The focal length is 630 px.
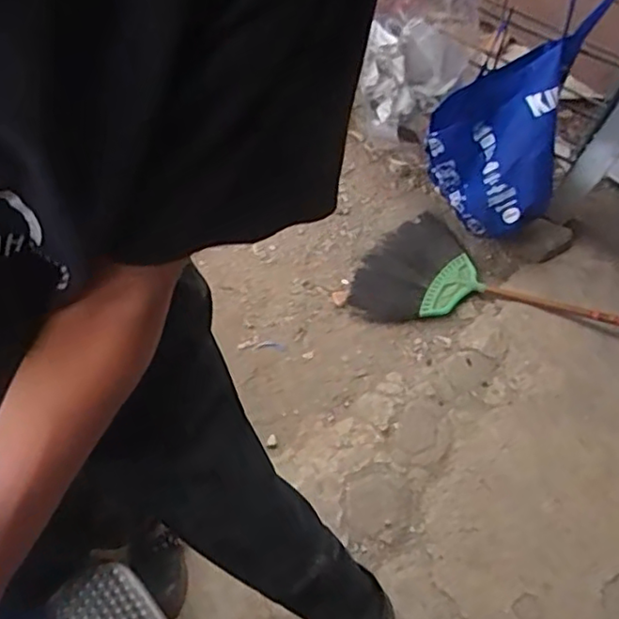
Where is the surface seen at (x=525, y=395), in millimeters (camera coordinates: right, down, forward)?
(494, 198, 1437)

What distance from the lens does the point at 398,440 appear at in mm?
1364

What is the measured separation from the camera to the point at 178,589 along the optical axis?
1.183 metres

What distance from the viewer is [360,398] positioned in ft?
4.728

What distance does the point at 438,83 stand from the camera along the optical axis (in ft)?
5.024

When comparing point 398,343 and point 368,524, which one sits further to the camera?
point 398,343

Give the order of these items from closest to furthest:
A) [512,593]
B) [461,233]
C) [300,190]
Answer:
[300,190]
[512,593]
[461,233]

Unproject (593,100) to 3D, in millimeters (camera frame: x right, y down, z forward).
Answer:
(744, -548, 1671)

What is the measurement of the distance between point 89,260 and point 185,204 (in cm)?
5.6

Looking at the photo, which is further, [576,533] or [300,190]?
[576,533]

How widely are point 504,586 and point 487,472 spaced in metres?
0.232

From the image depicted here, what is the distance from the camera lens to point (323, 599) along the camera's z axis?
32.65 inches

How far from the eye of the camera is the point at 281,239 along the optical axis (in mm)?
1687

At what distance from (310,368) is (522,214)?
610mm

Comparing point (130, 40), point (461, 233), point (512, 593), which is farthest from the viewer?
point (461, 233)

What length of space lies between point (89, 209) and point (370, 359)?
1230 mm

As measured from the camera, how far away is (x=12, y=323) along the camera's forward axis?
387 mm

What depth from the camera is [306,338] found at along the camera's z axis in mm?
1560

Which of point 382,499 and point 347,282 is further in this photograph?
point 347,282

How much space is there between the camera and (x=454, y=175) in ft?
5.044

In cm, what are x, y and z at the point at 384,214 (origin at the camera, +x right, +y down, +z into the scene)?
(21.0, -26.4, 177.6)

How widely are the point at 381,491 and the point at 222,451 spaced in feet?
2.431

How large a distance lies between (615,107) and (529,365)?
621 millimetres
